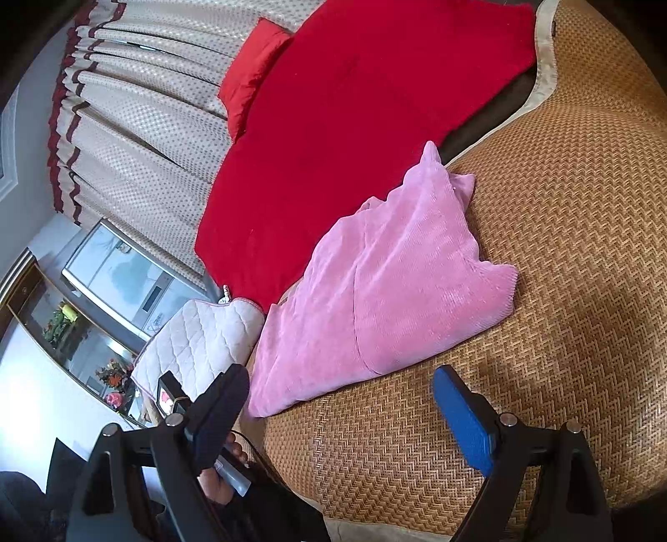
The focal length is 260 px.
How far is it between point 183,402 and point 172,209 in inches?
49.95

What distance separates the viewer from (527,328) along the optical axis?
0.134m

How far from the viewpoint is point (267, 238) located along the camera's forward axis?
30.37 inches

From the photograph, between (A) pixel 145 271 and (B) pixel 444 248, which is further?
(A) pixel 145 271

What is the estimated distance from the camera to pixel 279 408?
0.342m

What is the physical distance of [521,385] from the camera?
0.119 metres

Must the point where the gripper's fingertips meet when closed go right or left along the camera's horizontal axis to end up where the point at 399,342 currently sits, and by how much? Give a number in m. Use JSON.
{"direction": "right", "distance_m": 0.045}

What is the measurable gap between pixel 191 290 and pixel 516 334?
67.20 inches

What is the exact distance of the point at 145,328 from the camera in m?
1.272

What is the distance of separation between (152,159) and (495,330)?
5.011 feet

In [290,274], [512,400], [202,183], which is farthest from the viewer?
[202,183]

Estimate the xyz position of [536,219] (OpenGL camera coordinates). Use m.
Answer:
(0.165, 0.061, -0.162)

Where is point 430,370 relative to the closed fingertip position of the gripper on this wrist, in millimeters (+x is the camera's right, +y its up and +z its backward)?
(74, -26, -65)

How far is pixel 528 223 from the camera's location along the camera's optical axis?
0.551ft

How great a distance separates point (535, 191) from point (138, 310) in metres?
1.826

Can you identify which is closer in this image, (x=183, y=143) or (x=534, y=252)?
(x=534, y=252)

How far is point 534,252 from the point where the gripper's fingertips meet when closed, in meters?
0.163

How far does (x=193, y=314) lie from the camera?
1063mm

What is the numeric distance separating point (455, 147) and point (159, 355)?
130.2 centimetres

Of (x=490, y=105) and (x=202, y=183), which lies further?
(x=202, y=183)

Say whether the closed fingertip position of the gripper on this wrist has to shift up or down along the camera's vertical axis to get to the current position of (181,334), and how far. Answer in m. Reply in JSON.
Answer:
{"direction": "down", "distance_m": 0.153}

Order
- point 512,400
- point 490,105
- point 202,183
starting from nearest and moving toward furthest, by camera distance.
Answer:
point 512,400 < point 490,105 < point 202,183

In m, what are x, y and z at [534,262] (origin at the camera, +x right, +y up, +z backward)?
(0.145, 0.022, -0.149)

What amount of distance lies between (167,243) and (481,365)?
5.697 ft

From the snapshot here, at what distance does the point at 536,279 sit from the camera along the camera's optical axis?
14.2 centimetres

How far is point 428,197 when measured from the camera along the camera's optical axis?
0.237m

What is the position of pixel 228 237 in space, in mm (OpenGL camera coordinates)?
(-409, 207, -896)
